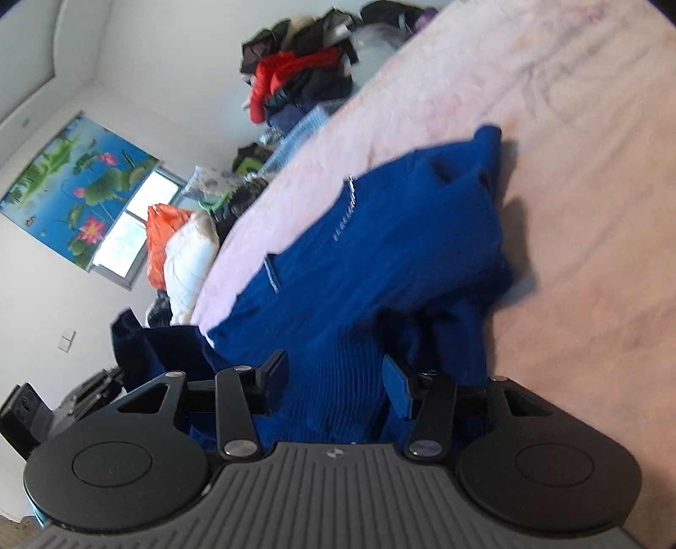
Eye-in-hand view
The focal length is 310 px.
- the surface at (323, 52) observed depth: 147.6cm.
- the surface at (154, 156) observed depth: 242.9cm.
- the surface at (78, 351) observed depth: 166.5cm.
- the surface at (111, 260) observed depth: 200.9cm.
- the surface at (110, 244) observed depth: 202.8cm.
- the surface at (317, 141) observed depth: 62.2cm.
